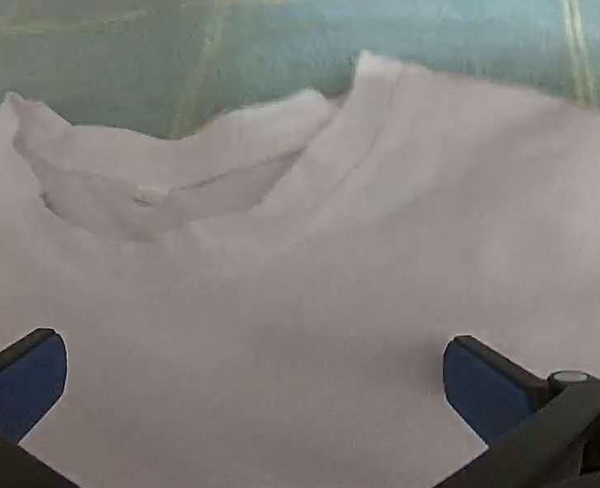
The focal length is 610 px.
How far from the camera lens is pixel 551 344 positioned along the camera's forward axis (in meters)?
0.164

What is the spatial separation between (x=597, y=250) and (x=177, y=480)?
0.476ft

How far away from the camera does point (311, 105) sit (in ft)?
0.728

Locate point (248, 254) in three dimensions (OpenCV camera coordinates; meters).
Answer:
(-0.017, 0.004, 0.201)

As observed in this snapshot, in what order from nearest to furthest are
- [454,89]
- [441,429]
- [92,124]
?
1. [441,429]
2. [454,89]
3. [92,124]

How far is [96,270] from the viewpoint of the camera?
21.6 cm

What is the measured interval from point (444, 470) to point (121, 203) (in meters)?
0.150

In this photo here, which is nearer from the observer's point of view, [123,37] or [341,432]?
[341,432]

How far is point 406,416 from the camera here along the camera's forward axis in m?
0.167

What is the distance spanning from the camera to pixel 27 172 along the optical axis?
0.250 metres

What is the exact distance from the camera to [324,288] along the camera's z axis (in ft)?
0.622

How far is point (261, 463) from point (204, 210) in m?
0.090

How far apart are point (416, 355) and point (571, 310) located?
1.89 inches

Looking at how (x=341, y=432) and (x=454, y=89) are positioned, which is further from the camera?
(x=454, y=89)

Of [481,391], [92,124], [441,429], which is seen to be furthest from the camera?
[92,124]

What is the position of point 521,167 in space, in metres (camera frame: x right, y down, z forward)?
(0.072, -0.024, 0.187)

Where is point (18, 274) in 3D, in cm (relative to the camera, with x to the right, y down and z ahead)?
(-11.2, 1.3, 22.5)

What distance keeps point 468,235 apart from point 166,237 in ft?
0.341

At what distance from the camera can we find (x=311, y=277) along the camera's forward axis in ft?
0.630

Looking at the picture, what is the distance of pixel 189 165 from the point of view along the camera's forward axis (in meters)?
0.226

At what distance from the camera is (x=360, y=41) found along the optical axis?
239mm

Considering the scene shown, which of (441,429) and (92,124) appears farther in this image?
(92,124)

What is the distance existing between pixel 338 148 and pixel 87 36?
0.166 meters
